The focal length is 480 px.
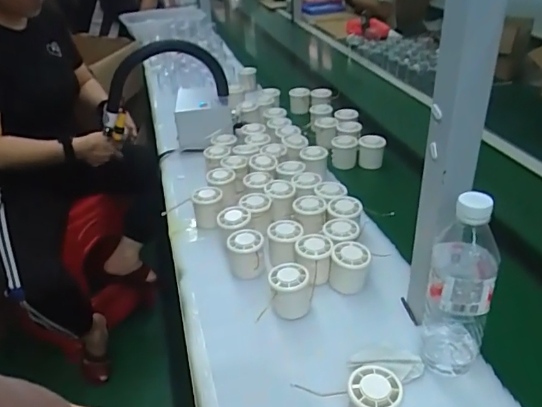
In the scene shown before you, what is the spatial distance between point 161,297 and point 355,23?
5.060ft

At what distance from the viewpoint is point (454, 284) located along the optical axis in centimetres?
49.2

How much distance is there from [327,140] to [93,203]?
0.766 m

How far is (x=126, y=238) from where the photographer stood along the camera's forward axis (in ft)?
5.196

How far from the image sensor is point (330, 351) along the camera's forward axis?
1.984ft

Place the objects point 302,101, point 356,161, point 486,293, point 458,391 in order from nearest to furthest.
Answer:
1. point 486,293
2. point 458,391
3. point 356,161
4. point 302,101

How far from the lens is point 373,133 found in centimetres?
108.2

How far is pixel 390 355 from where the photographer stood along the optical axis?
0.588 metres

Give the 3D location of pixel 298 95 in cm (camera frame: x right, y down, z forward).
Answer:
(7.9, -30.9, 138.8)

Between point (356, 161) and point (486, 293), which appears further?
point (356, 161)

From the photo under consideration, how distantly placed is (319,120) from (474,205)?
760 mm

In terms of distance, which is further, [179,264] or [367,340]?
[179,264]

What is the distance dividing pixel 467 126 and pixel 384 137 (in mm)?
556

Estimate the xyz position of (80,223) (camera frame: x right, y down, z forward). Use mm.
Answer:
(-576, 60, 1468)

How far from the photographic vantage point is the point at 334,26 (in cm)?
274.1

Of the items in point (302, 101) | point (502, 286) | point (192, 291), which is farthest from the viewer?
point (302, 101)

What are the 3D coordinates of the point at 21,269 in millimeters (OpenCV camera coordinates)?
(-701, 185, 1362)

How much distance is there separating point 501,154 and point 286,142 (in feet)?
1.379

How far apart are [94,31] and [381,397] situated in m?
2.387

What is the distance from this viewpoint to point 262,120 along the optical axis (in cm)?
115.1

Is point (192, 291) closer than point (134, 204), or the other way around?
point (192, 291)

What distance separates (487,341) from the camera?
1.001m

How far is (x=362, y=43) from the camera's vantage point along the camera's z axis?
1.866 metres
